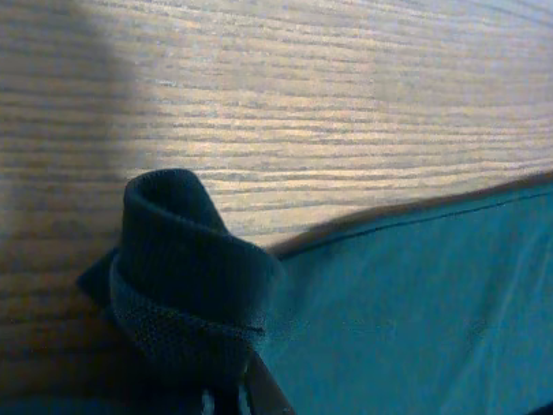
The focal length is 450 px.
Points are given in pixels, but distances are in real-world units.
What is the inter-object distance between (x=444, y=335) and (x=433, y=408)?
0.149ft

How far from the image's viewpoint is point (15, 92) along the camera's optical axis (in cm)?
15.8

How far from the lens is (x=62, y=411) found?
6.31 inches

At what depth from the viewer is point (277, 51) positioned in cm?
23.1

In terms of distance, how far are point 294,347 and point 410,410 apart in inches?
3.75

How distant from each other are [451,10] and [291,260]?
0.211 meters

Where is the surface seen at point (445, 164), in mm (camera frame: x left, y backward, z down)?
(-112, -311, -29)

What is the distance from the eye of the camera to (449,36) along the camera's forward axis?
314mm

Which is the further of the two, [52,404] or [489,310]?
[489,310]

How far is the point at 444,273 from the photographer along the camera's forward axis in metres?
0.299

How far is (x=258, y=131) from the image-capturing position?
22.3 centimetres

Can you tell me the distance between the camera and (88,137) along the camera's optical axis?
0.174 m

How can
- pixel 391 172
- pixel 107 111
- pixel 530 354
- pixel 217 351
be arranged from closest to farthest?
pixel 217 351 < pixel 107 111 < pixel 391 172 < pixel 530 354

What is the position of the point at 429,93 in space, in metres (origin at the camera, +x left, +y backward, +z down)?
(-0.098, -0.301, -0.074)

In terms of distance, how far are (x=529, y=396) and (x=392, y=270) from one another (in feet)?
0.588

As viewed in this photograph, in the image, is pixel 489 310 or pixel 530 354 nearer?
pixel 489 310

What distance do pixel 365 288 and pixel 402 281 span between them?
31 mm

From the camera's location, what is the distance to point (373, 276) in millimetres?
263

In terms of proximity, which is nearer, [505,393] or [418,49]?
[418,49]

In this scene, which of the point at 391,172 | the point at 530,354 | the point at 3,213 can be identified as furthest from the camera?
the point at 530,354

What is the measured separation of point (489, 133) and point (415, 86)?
8.5cm

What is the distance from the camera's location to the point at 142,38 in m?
0.188

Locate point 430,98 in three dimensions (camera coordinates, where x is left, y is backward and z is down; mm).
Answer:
(-99, -302, -70)
